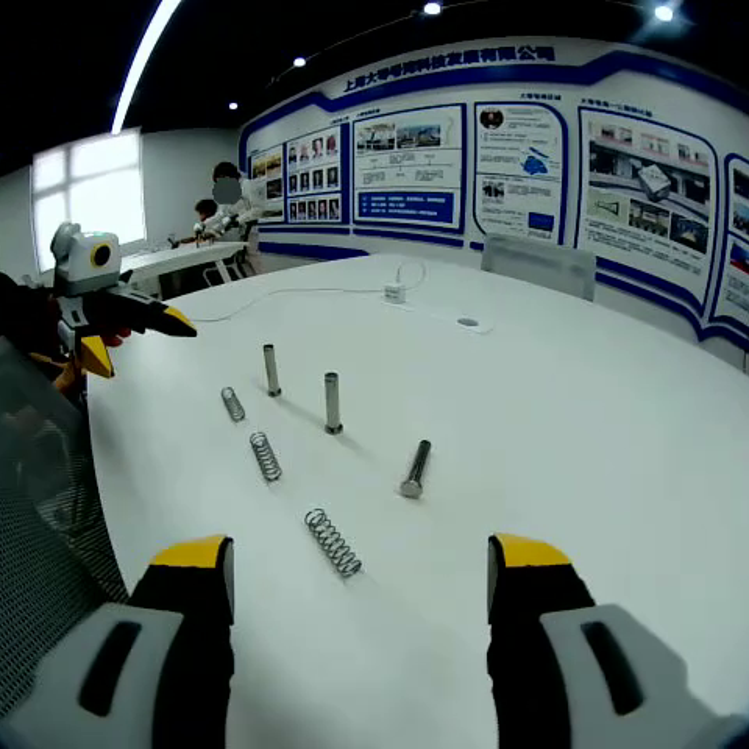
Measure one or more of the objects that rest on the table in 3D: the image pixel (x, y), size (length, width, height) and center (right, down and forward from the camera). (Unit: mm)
metal bolt: [412, 487], [46, 14, 17], [35, 76, 251] mm

